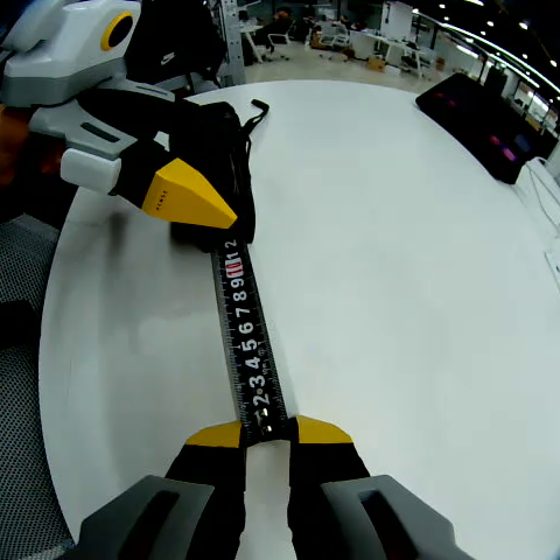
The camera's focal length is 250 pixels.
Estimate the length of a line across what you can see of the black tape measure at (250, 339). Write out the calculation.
True span ≈ 2.3 cm
Opposite edges: (224, 346), (267, 336)
Span in the image = √((267 − 224)² + (346 − 336)²) = 44 px
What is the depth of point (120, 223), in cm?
20.1
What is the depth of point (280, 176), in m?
0.201
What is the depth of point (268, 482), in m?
0.112
